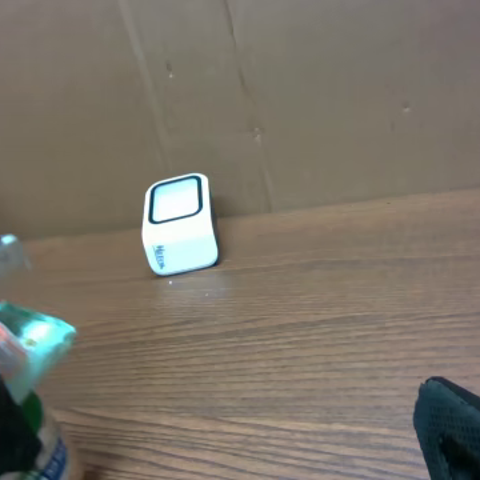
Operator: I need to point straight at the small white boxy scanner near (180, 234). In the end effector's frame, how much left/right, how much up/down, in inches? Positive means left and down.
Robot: 1.6, 5.7
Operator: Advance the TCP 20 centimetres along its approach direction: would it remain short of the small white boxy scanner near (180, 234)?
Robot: Yep.
